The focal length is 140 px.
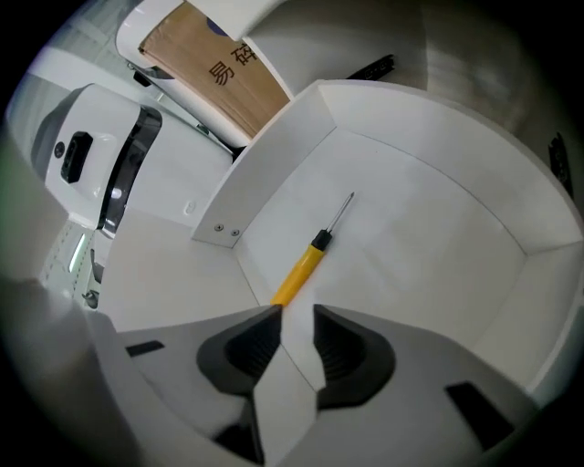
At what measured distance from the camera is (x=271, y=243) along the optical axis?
19.5 cm

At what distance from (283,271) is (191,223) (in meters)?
0.553

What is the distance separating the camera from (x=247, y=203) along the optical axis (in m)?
0.204

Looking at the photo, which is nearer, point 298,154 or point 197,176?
point 298,154

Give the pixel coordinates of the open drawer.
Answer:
[429, 172]

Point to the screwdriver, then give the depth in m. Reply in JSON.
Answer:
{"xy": [307, 261], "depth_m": 0.147}

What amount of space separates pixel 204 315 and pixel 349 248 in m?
0.168

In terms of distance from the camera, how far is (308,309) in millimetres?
143

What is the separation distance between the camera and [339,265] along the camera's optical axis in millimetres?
135

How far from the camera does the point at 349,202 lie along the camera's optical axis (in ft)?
0.464

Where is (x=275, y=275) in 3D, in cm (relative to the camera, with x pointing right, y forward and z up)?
(-2.5, 18.1, -5.4)

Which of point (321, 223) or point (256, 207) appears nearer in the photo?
point (321, 223)

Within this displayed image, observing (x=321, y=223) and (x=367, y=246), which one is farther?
(x=321, y=223)

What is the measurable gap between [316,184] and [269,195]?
7.8 cm

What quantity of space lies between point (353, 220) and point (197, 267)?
20.2 centimetres

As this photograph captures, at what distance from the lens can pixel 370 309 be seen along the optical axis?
0.109 meters

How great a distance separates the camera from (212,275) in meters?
0.171

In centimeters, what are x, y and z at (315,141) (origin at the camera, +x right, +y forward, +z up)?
(3.2, 18.0, 14.0)

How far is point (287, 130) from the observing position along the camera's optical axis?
0.516 feet
